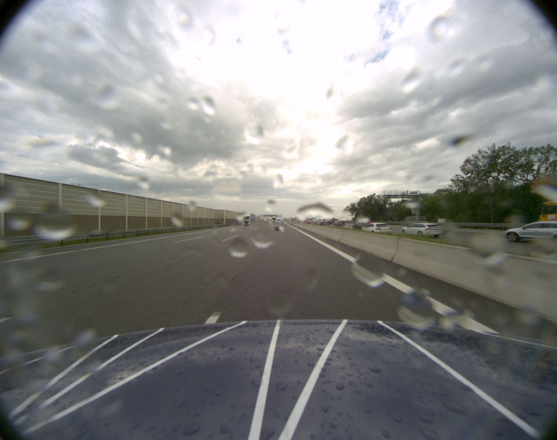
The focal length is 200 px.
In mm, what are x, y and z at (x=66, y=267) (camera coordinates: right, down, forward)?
(-8386, 1797, 7716)

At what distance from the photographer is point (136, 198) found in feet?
95.7

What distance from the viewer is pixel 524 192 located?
45503 millimetres

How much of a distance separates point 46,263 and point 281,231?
2122 centimetres

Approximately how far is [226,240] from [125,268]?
9756 millimetres

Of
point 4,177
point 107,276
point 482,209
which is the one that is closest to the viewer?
point 107,276

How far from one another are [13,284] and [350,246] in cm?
1251

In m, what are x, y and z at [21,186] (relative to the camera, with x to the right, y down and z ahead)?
(-21.45, -2.98, 16.26)

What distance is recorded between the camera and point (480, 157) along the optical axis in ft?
165

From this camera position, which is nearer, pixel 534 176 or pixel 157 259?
pixel 157 259

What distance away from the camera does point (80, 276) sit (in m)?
6.37

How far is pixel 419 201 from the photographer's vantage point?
1771 inches

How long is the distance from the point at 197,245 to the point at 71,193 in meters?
17.3

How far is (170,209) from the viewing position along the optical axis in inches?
1499

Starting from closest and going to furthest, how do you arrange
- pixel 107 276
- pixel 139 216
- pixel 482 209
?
1. pixel 107 276
2. pixel 139 216
3. pixel 482 209

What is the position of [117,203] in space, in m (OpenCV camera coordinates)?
(-21.32, -2.50, 25.75)

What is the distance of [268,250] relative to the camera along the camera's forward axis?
35.3 ft

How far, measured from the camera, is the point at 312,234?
1943 centimetres

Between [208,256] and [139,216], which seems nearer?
[208,256]

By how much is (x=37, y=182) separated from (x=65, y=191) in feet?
7.72

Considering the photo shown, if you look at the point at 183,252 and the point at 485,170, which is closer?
the point at 183,252

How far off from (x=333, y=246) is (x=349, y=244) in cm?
94

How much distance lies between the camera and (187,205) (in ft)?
148
